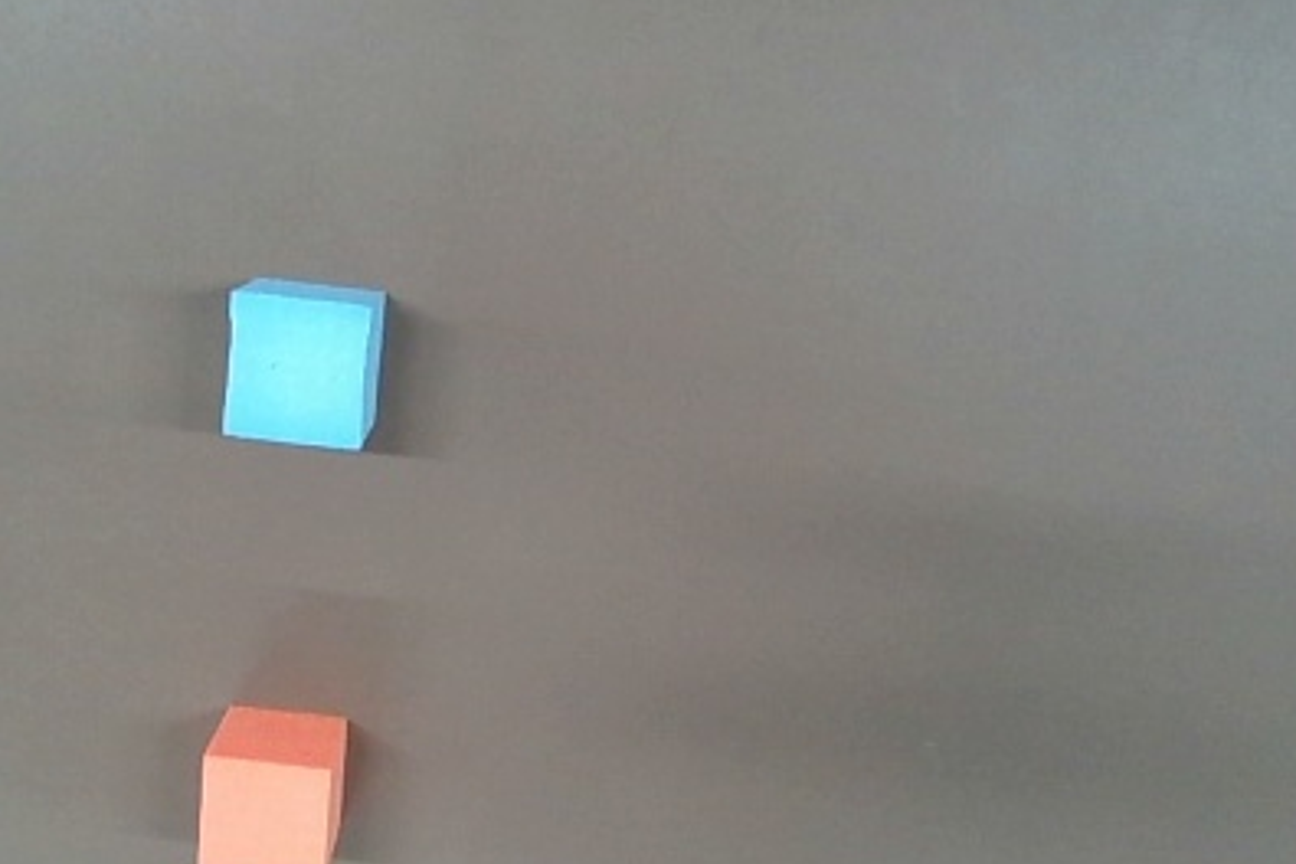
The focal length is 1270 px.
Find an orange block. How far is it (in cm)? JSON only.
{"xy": [273, 800], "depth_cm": 58.9}
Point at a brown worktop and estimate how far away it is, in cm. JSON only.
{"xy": [993, 407], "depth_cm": 58.6}
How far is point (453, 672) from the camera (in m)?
0.63
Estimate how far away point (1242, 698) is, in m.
0.62
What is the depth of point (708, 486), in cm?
60.0
